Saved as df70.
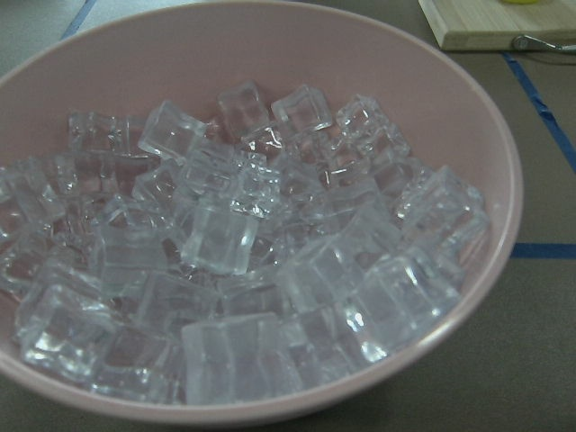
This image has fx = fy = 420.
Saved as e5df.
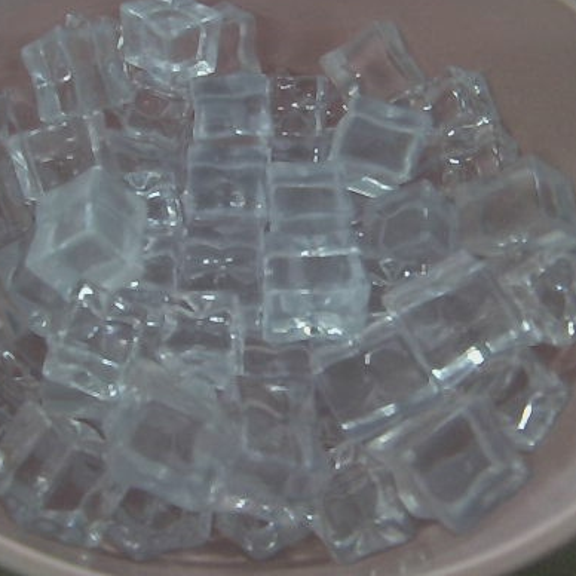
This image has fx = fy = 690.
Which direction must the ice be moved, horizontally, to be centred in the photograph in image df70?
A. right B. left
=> A
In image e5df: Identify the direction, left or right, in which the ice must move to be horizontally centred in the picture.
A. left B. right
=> A
